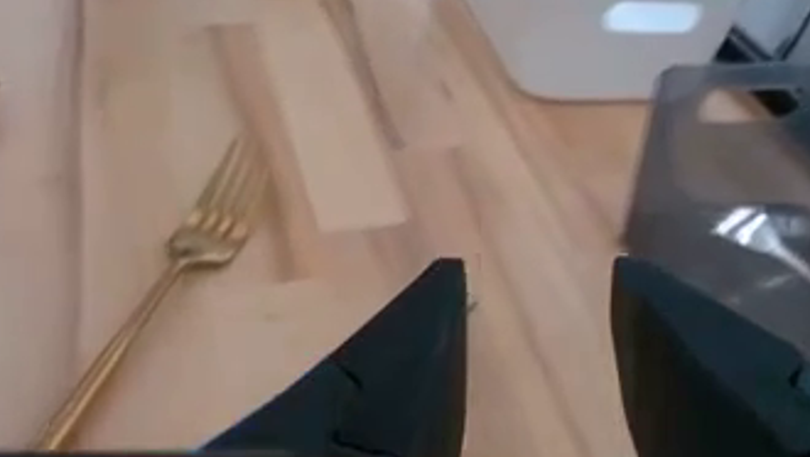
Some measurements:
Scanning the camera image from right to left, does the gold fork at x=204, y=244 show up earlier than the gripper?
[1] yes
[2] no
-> [2]
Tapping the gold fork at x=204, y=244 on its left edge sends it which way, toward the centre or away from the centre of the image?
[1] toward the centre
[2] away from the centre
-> [1]
